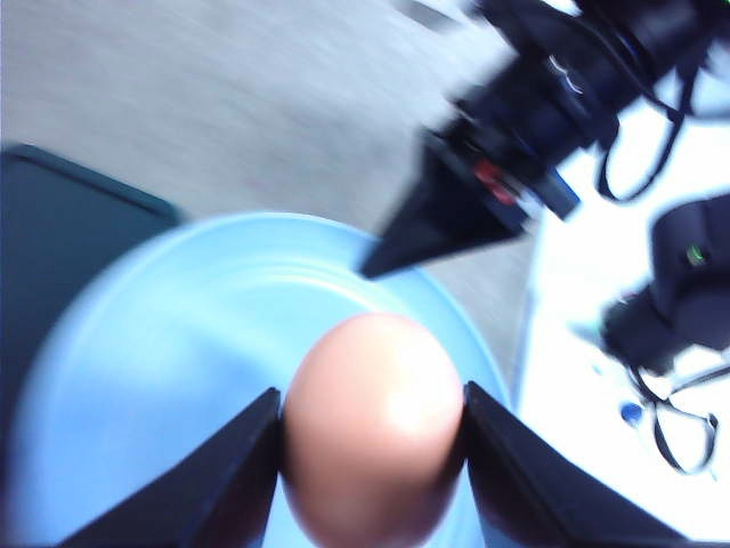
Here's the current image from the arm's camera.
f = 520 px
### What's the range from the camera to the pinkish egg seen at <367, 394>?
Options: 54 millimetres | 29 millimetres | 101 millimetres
101 millimetres

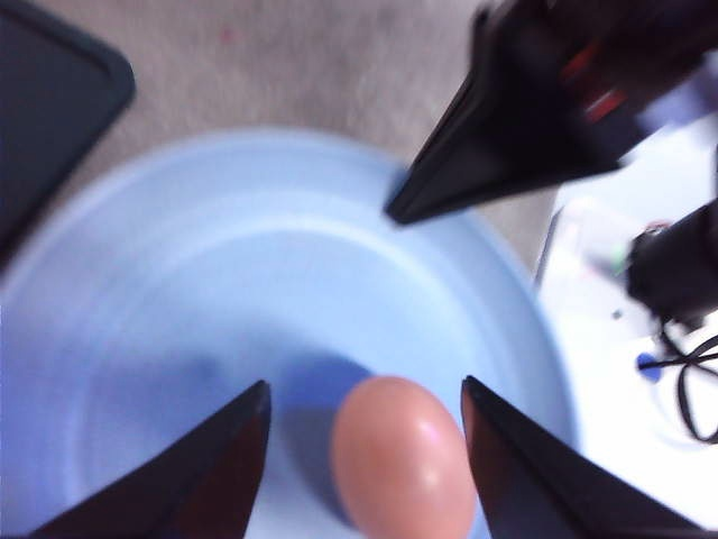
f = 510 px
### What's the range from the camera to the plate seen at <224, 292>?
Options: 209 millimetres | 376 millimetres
209 millimetres

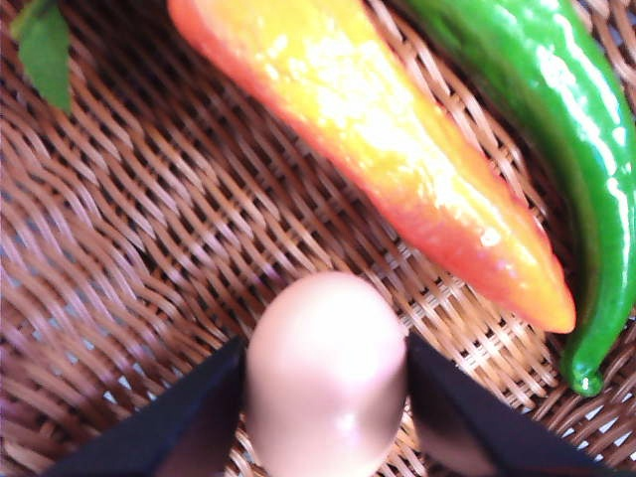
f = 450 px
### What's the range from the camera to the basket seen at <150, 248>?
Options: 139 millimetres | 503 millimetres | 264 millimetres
139 millimetres

